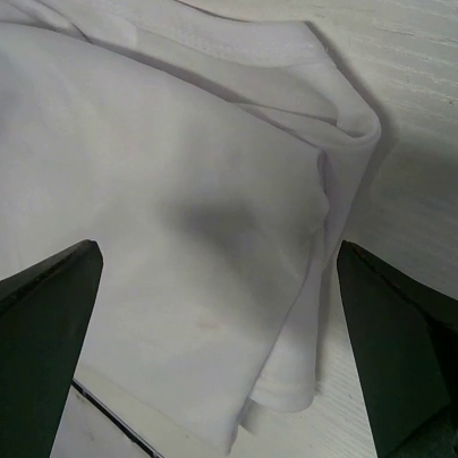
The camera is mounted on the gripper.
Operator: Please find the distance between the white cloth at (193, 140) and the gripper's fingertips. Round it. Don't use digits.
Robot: Four centimetres
